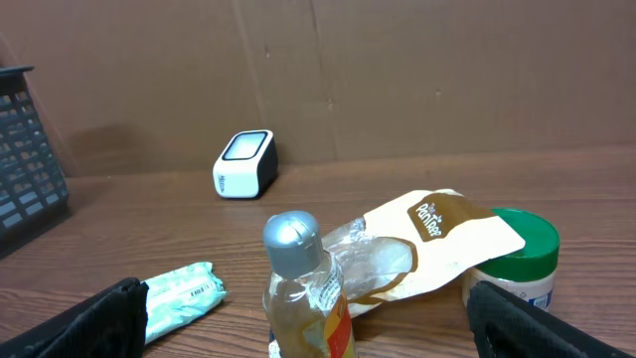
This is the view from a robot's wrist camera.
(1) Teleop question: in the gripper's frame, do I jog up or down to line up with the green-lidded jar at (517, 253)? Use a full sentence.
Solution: In the gripper frame, the vertical direction toward the green-lidded jar at (517, 253) is down.
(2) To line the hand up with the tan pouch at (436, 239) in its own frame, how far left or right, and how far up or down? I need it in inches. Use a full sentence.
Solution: The in-plane displacement from the gripper axis to the tan pouch at (436, 239) amounts to 4 inches to the right and 4 inches down.
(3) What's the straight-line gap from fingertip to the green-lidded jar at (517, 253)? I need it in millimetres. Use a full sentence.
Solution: The gap between the jaw tips and the green-lidded jar at (517, 253) is about 200 millimetres.
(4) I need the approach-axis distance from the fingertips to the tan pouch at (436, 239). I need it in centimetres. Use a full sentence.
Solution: Along the gripper's pointing direction, the tan pouch at (436, 239) lies ahead of the fingertips by 16 centimetres.
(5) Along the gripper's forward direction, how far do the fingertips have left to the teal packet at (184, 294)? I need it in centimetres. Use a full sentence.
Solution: Counting only the direction the gripper points, the teal packet at (184, 294) is ahead of the jaw tips by 19 centimetres.
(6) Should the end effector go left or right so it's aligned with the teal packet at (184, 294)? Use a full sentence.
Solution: Aligning the TCP with the teal packet at (184, 294) requires a shift to the left.
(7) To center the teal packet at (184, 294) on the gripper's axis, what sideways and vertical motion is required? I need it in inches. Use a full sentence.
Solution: The sideways and vertical offset from the gripper's axis to the teal packet at (184, 294) is 6 inches to the left and 7 inches down.
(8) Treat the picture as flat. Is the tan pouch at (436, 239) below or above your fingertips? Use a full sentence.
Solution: The tan pouch at (436, 239) appears above the fingertips in the picture.
